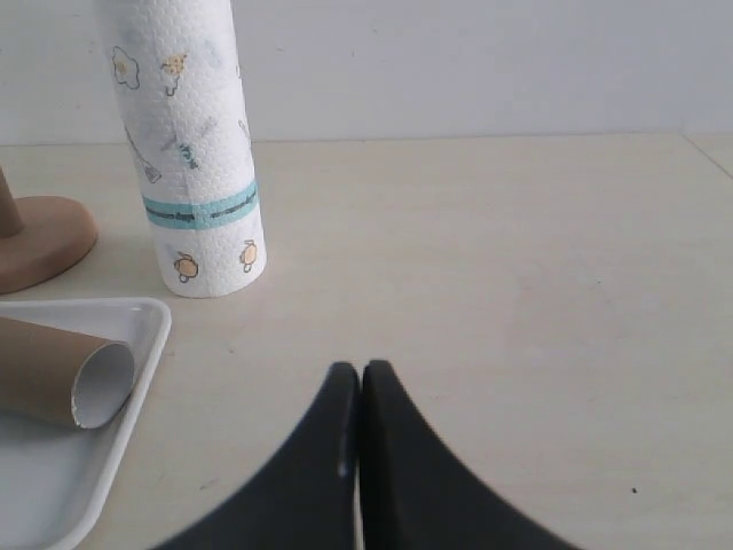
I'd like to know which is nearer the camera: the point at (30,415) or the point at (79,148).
point at (30,415)
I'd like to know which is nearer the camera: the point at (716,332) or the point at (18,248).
point at (716,332)
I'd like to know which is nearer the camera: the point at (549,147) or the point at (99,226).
point at (99,226)
